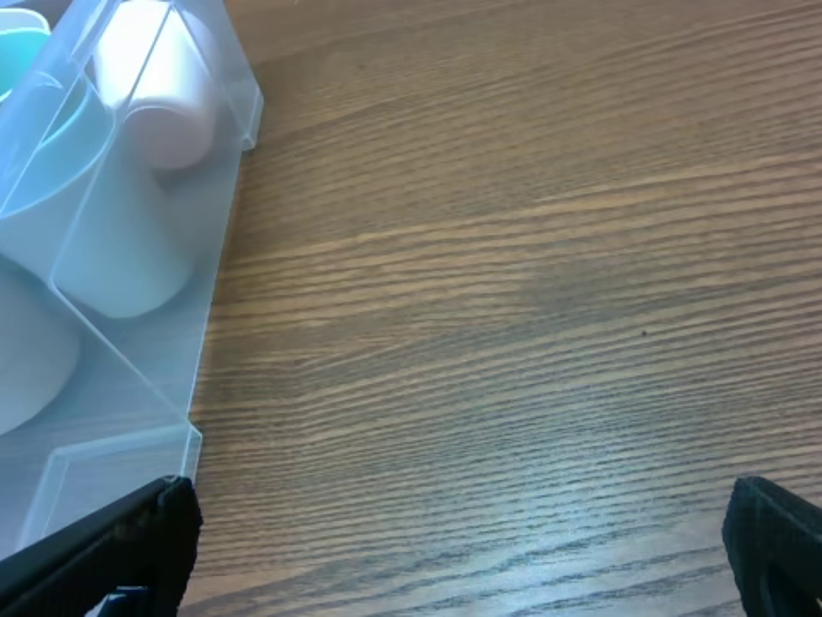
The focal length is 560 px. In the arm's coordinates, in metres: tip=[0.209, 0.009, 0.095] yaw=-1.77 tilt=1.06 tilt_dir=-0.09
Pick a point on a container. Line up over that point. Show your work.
Container: at (136, 403)
Going straight down, the gripper lands at: (518, 602)
Error right in the picture ≈ -0.143 m
Error up in the picture ≈ 0.069 m
Picture right, in the arm's axes = (cos(yaw), sin(yaw)) = (cos(-1.77), sin(-1.77)) = (-0.198, -0.980)
Picture up, in the arm's axes = (-sin(yaw), cos(yaw)) = (0.980, -0.198)
Move = error right × picture right + error up × picture up = -0.143 × (-0.198, -0.980) + 0.069 × (0.980, -0.198) = (0.096, 0.126) m
Goal = tip + move = (0.209, 0.009) + (0.096, 0.126) = (0.305, 0.135) m
Distance to move = √(0.096² + 0.126²) = 0.158 m
Lined up to begin with (within 0.02 m)? 0.158 ≥ 0.02, so no
